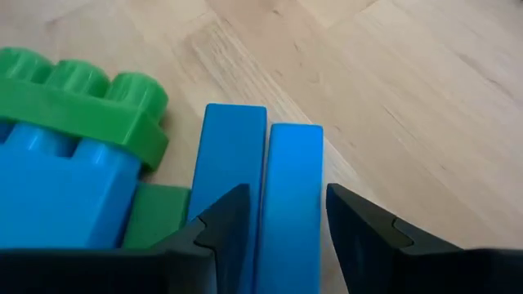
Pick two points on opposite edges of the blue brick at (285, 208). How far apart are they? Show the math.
Physical size ≈ 2.4 cm
Edge pixels: (261, 208), (320, 209)
Apparent size = √((320 - 261)² + (209 - 208)²) = 59 px
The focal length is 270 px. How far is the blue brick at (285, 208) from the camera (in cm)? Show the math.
Depth = focal length × physical size / apparent size = 270 × 2.4 / 59 = 11.0 cm
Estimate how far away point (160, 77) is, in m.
0.149
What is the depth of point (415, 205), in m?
0.121
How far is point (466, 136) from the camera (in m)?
0.132
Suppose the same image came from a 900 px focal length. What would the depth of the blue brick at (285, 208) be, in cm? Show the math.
Depth = focal length × physical size / apparent size = 900 × 2.4 / 59 = 36.6 cm
